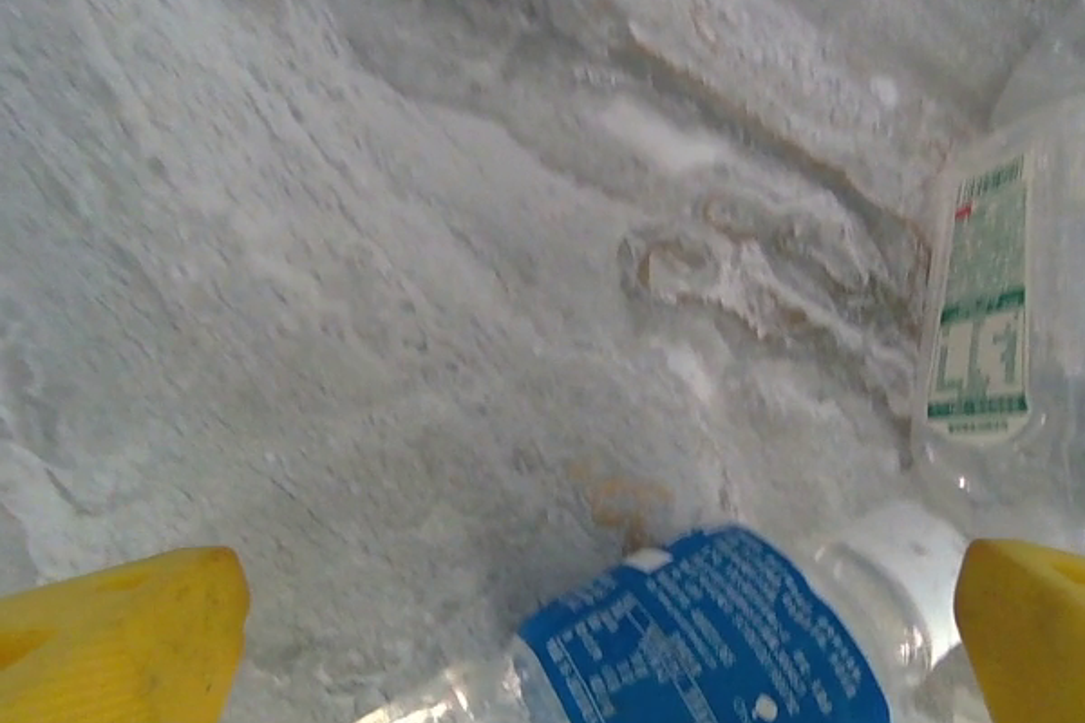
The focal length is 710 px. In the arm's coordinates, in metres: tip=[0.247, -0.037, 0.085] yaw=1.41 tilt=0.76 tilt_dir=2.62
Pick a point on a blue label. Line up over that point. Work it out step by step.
Blue label: at (700, 646)
Spot straight below the gripper: (497, 550)
Offset right in the image ≈ 0.029 m
Offset up in the image ≈ -0.014 m
Image right, in the arm's axes = (cos(yaw), sin(yaw)) = (cos(1.41), sin(1.41)) = (0.160, 0.987)
Image up, in the arm's axes = (-sin(yaw), cos(yaw)) = (-0.987, 0.160)
Move = offset right * image right + offset up * image up = 0.029 * (0.160, 0.987) + (-0.014) * (-0.987, 0.160) = (0.018, 0.026) m
New position = tip + move = (0.247, -0.037) + (0.018, 0.026) = (0.265, -0.011) m
Length of the move = sqrt(0.018^2 + 0.026^2) = 0.032 m
Already lined up (within 0.02 m)? 0.032 >= 0.02, so no
